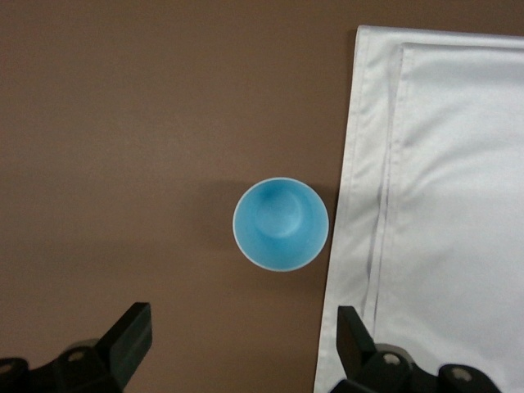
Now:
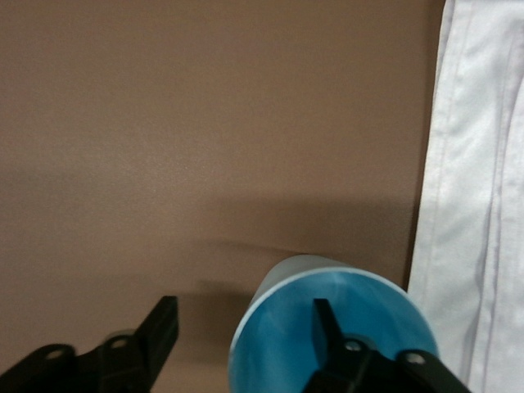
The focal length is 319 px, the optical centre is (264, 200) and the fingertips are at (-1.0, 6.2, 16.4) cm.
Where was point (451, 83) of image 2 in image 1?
[360, 83]
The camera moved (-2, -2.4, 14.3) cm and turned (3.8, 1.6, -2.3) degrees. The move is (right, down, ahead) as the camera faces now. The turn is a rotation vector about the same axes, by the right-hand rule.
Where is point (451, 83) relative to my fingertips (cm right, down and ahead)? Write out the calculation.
In image 1: (360, 83)
Lens distortion: small
Corrected for the turn = (360, 83) rotated by (-3.8, -1.6, 2.3) degrees = (352, 111)
Shift in x = 352 − 451 = -99 px
Pixels from centre = 352 − 264 = 88 px
Depth = (focal length × move right − pixels from centre × move ahead) ÷ shift = (319 × (-2) − 88 × 14.3) ÷ (-99) = (-638 − 1258.4) ÷ (-99) = -1896.4 ÷ (-99) = 19.2 cm
Right of the camera ≈ 11.4 cm
Down from the camera ≈ -7.1 cm
Offset = (right, down, depth) − fingertips = (11.4, -7.1, 19.2) − (-1.0, 6.2, 16.4) = (12.4, -13.3, 2.8) cm
If I closed now, would that point be between the fingertips? no
